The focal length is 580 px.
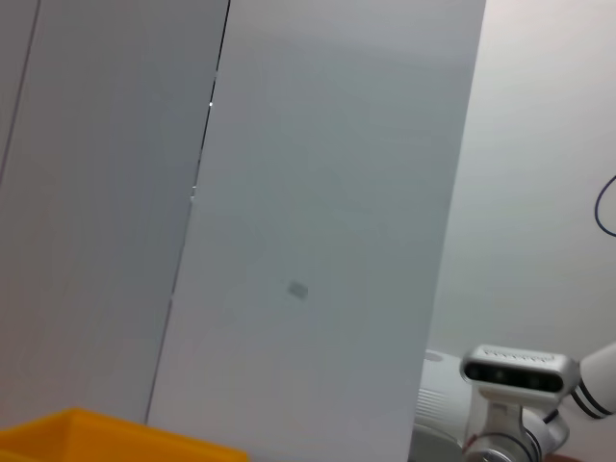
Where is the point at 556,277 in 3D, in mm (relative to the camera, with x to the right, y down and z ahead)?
(1198, 206, 2776)

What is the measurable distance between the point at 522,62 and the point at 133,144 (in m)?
2.45

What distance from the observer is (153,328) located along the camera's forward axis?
90.6 cm

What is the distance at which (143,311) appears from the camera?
86.3 cm

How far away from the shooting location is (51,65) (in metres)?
0.59

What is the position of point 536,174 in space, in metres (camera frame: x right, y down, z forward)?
(1.100, -0.277, 2.766)

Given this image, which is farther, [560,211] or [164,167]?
[560,211]

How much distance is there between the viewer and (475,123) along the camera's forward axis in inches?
110.06

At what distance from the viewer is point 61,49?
1.983 ft

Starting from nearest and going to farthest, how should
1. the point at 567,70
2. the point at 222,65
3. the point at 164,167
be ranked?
the point at 164,167
the point at 222,65
the point at 567,70

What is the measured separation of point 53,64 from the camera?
0.60 metres

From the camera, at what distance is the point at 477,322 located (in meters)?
2.86

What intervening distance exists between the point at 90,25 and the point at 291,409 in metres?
0.60

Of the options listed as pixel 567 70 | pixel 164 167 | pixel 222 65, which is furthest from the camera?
pixel 567 70

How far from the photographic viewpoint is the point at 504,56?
108.76 inches

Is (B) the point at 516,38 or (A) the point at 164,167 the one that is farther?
(B) the point at 516,38

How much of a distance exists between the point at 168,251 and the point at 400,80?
1.464ft

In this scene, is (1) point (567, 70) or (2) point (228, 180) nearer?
(2) point (228, 180)

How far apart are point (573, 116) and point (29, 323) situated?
2671 mm

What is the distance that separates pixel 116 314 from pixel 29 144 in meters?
0.29

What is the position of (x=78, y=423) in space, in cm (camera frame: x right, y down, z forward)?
(-21.6, 18.5, 57.4)

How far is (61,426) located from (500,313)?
2577 millimetres

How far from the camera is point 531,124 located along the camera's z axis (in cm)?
275.9
